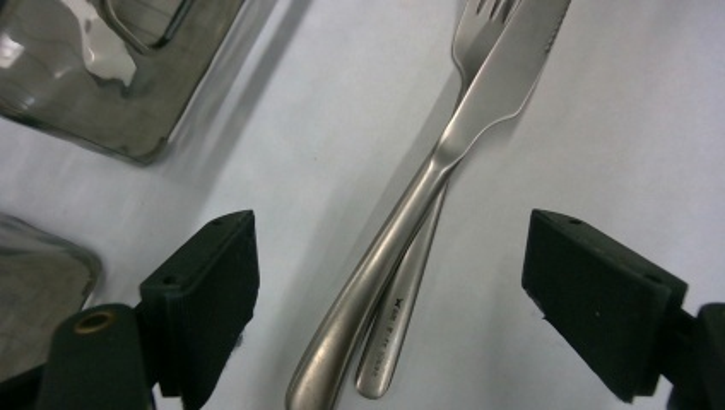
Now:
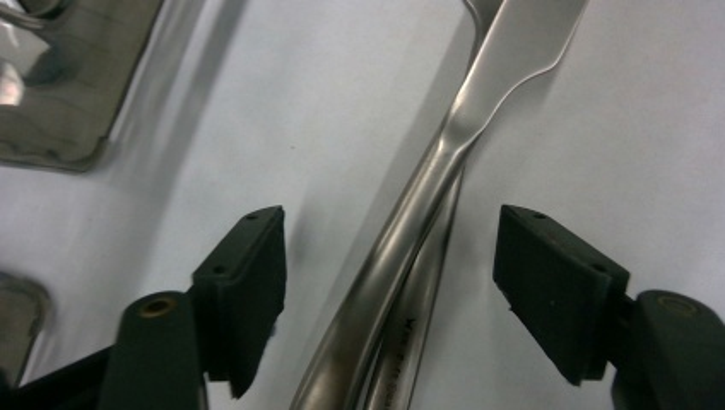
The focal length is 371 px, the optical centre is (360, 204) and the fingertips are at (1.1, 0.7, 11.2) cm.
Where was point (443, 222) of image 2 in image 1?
[429, 225]
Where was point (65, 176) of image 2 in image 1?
[128, 167]
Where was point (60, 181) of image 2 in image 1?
[122, 171]
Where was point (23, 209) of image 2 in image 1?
[87, 190]
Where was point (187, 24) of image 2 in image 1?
[239, 56]
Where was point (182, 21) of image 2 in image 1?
[235, 53]
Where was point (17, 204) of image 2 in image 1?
[83, 185]
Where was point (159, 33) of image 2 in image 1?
[217, 61]
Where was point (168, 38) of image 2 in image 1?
[224, 65]
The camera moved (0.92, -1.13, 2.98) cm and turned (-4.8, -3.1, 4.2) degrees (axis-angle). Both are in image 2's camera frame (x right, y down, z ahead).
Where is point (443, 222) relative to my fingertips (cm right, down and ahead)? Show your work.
Match in image 1: (429, 225)
Lens distortion: small
With the camera's turn undone = (429, 225) rotated by (4.8, 3.1, -4.2) degrees = (450, 188)
Disparity in y = 188 - 222 = -34 px
Pixels from centre = 188 - 204 = -16 px
Depth = (focal length · move down - pixels from centre · move ahead) / disparity = (371 · (-1.13) - (-16) · 2.98) / (-34) = (-419.23 - (-47.68)) / (-34) = -371.55 / (-34) = 10.9 cm
Right of the camera = (x - centre x) · depth / focal length = (443 - 360) · 10.9 / 371 = 2.4 cm
Down from the camera = (y - centre y) · depth / focal length = (222 - 204) · 10.9 / 371 = 0.5 cm
From the fingertips = (right, down, depth) - fingertips = (2.4, 0.5, 10.9) - (1.1, 0.7, 11.2) = (1.3, -0.2, -0.3) cm
If I closed now, would that point be between the fingertips? yes
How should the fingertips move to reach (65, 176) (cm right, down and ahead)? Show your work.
Match in image 1: (128, 167)
Lens distortion: small
With the camera's turn undone = (128, 167) rotated by (4.8, 3.1, -4.2) degrees = (150, 153)
Disparity in x = 150 - 65 = 85 px
Pixels from centre = 150 - 360 = -210 px
Depth = (focal length · move right - pixels from centre · move ahead) / disparity = (371 · 0.92 - (-210) · 2.98) / 85 = (341.32 - (-625.8)) / 85 = 967.12 / 85 = 11.4 cm
Right of the camera = (x - centre x) · depth / focal length = (65 - 360) · 11.4 / 371 = -9.1 cm
Down from the camera = (y - centre y) · depth / focal length = (176 - 204) · 11.4 / 371 = -0.9 cm
From the fingertips = (right, down, depth) - fingertips = (-9.1, -0.9, 11.4) - (1.1, 0.7, 11.2) = (-10.2, -1.6, 0.2) cm
If I closed now, would that point be between the fingertips? no
